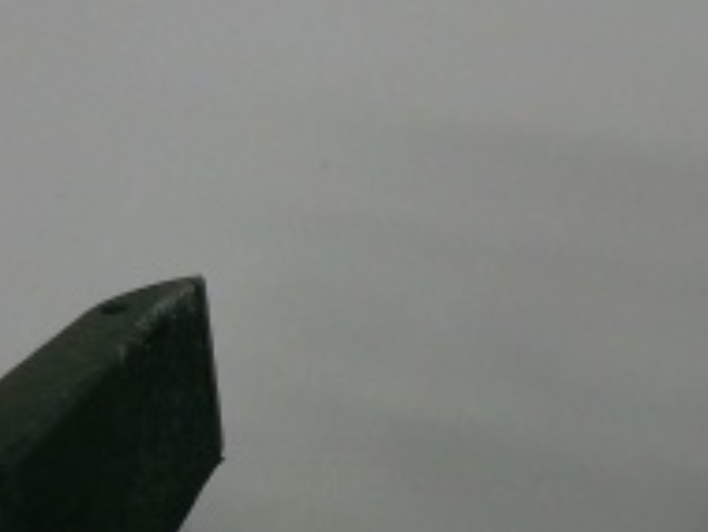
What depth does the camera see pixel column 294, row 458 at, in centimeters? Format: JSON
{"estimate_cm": 13.0}
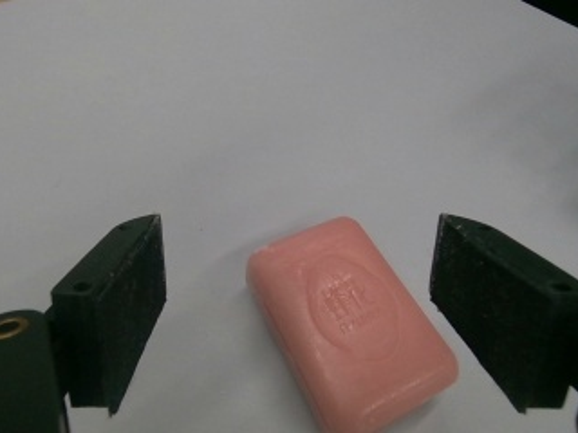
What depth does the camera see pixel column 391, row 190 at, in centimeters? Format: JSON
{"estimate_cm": 22.1}
